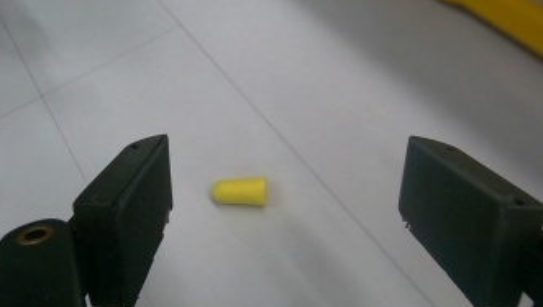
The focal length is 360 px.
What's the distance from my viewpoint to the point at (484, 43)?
21.4 centimetres
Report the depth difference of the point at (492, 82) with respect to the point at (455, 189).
11.9 centimetres
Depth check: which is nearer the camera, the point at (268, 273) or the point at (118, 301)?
The point at (118, 301)
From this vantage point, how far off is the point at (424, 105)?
19.4 centimetres
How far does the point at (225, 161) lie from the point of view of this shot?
17.9 centimetres
